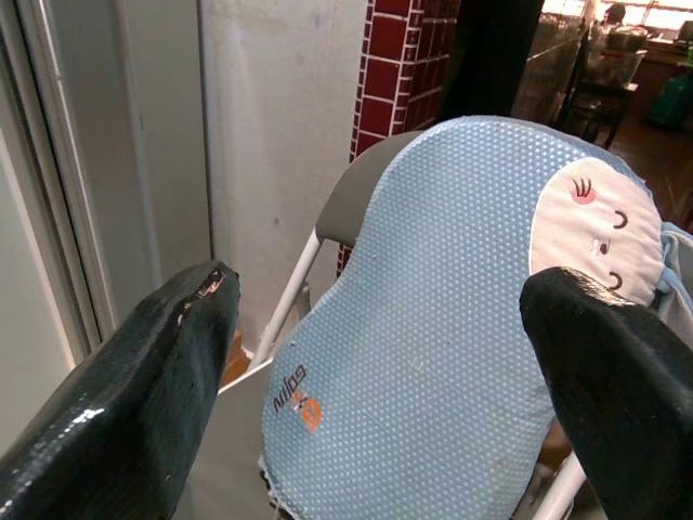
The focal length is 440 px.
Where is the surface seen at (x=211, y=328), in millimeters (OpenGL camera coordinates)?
(-25, -14, -83)

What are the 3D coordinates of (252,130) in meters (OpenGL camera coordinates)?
(-0.168, 0.219, -0.801)

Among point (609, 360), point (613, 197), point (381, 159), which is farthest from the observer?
point (381, 159)

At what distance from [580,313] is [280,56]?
0.72 meters

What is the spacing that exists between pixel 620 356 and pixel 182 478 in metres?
0.07

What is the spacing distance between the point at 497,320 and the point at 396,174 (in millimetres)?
184

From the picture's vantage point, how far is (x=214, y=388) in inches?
3.42

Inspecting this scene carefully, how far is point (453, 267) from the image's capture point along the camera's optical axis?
16.62 inches

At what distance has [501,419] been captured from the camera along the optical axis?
0.38m

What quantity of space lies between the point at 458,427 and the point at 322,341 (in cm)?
16.1

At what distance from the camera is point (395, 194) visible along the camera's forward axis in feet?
1.54

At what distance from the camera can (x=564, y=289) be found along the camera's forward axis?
8.6 centimetres

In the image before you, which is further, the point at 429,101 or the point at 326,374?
the point at 429,101

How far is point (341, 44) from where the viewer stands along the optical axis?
63.6cm

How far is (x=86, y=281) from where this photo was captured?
69.7 cm

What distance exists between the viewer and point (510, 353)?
0.39 metres

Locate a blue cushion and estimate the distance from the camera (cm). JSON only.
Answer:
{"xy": [434, 325], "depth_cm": 41.7}

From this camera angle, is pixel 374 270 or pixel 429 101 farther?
pixel 429 101
